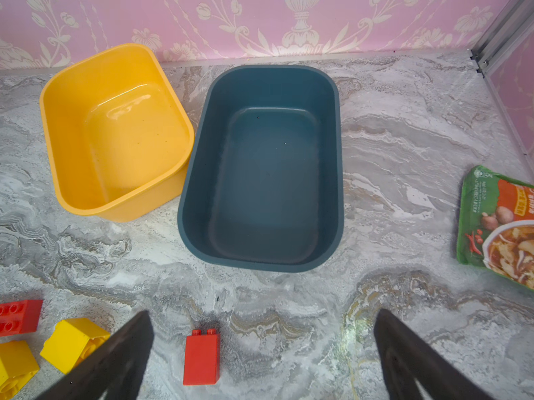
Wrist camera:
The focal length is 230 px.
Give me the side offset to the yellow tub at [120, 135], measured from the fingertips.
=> left 21.6 cm
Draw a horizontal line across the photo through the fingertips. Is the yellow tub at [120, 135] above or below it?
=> above
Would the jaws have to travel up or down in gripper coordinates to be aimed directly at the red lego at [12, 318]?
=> down
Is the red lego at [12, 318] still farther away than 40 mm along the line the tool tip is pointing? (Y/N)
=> Y
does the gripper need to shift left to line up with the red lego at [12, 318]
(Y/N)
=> Y
